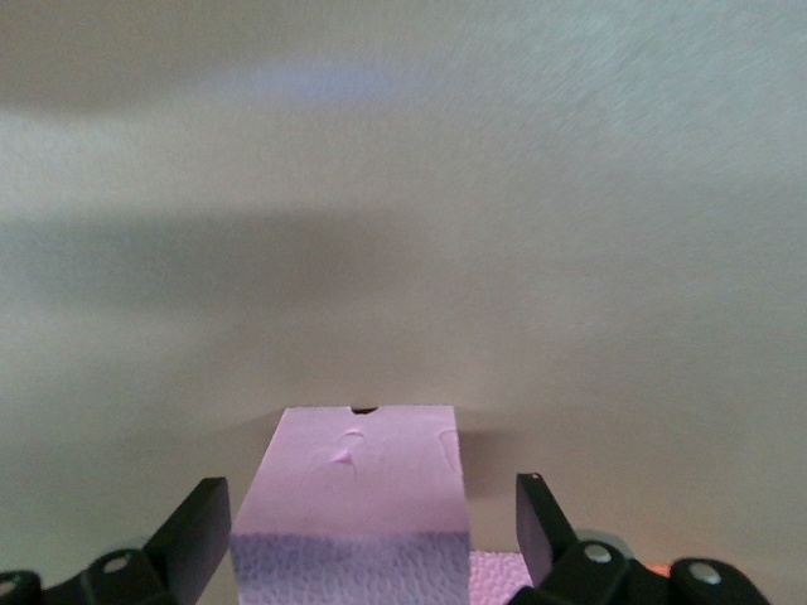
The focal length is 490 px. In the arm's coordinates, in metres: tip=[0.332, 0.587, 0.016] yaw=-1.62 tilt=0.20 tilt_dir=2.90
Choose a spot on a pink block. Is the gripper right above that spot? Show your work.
Pink block: pixel (353, 485)
Where the gripper would land: (374, 482)
Offset right in the picture ≈ -0.003 m
Offset up in the picture ≈ 0.018 m
Picture right, in the arm's axes = (cos(yaw), sin(yaw)) = (cos(-1.62), sin(-1.62)) = (-0.049, -0.999)
Picture up, in the arm's axes = (-sin(yaw), cos(yaw)) = (0.999, -0.049)
Move = offset right * picture right + offset up * picture up = -0.003 * (-0.049, -0.999) + 0.018 * (0.999, -0.049) = (0.018, 0.002) m
Goal = tip + move = (0.332, 0.587) + (0.018, 0.002) = (0.350, 0.589) m
Length of the move = sqrt(0.018^2 + 0.002^2) = 0.018 m
Lined up (within 0.02 m)? 0.018 < 0.02, so yes
